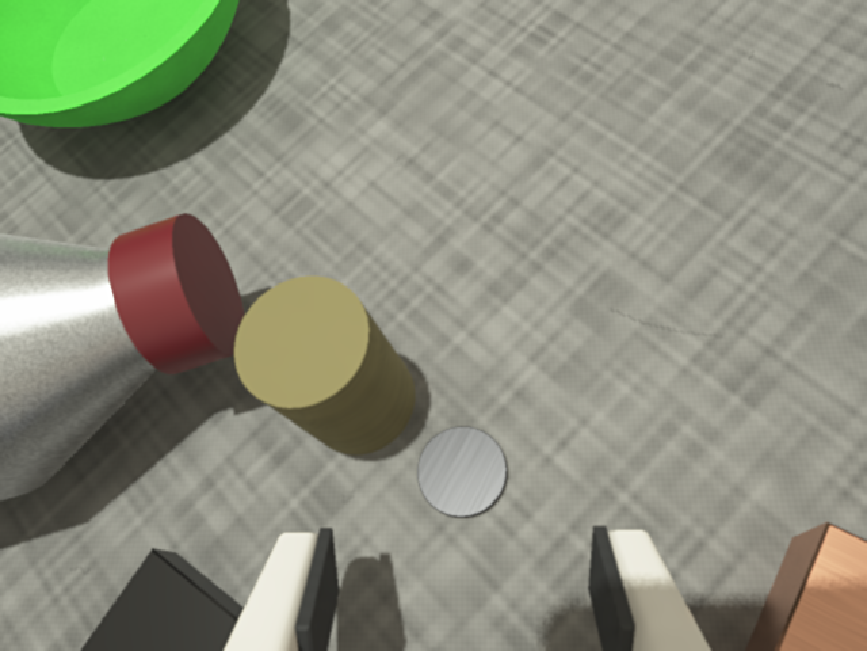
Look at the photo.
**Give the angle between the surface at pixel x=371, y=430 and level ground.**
Roughly 90 deg.

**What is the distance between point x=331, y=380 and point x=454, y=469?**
Roughly 3.9cm.

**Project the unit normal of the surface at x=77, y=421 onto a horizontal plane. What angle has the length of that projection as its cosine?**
Roughly 4 deg.

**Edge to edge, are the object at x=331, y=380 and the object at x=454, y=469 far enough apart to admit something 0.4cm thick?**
Yes.

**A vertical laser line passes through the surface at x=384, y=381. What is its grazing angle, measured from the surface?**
Roughly 0 deg.

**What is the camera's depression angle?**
Roughly 64 deg.

